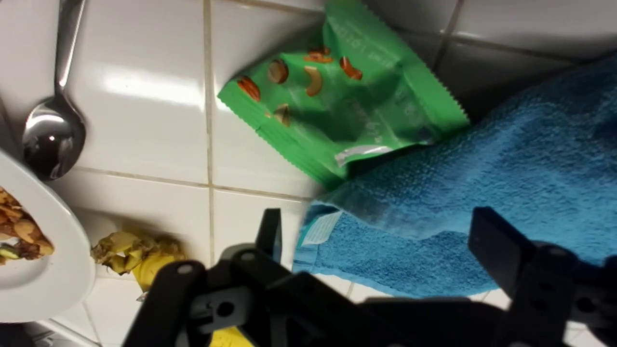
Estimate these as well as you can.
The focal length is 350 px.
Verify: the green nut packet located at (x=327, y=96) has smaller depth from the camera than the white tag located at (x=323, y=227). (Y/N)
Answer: Y
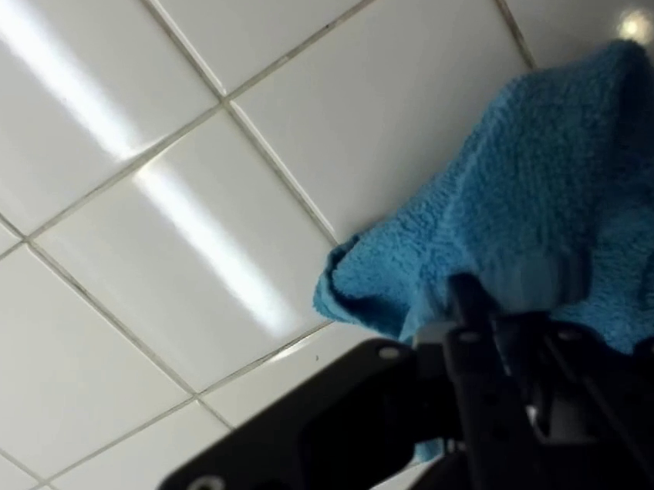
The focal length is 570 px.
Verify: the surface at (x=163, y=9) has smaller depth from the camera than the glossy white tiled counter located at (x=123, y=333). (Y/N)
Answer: Y
